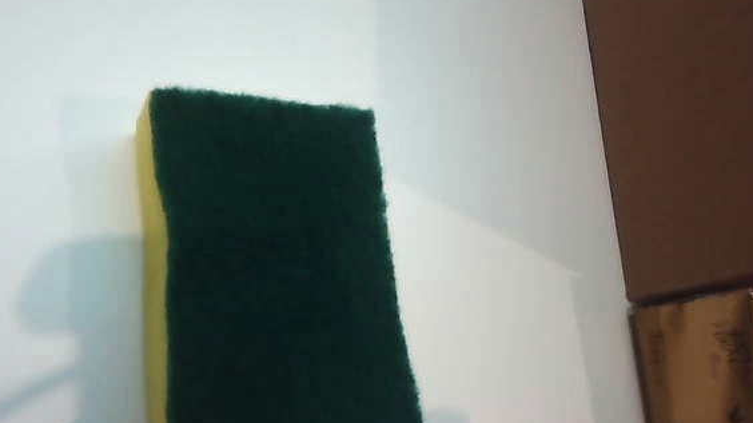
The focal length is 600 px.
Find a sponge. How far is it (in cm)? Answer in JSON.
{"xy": [277, 359], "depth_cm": 15.7}
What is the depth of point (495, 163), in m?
0.25
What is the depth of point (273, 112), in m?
0.18
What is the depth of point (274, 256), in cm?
16.5
